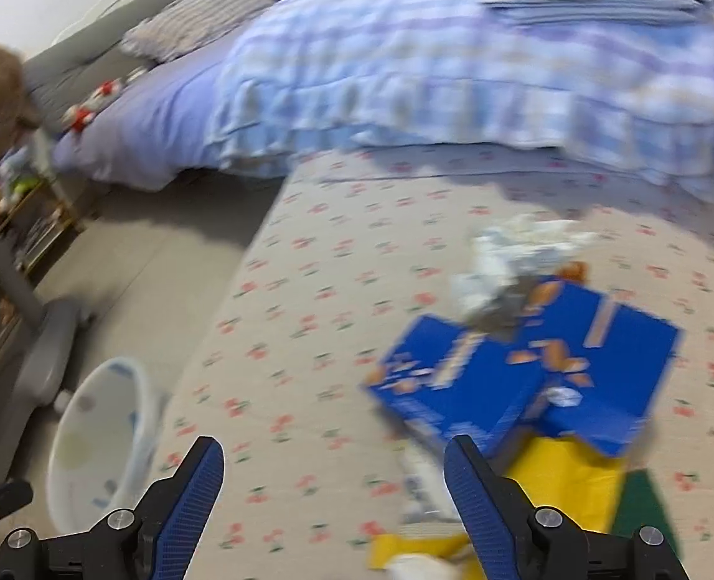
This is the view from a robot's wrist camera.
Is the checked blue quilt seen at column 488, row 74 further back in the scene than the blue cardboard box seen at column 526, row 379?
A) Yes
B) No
A

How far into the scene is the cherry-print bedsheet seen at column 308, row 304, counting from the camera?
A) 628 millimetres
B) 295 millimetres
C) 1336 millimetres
B

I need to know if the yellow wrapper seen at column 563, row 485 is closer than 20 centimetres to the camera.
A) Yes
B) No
A

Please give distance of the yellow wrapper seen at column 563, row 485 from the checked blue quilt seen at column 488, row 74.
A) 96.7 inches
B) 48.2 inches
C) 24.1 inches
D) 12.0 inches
D

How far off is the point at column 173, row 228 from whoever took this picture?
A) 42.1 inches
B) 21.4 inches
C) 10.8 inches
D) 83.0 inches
A

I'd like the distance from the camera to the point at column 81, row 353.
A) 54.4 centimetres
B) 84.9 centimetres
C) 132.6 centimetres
B

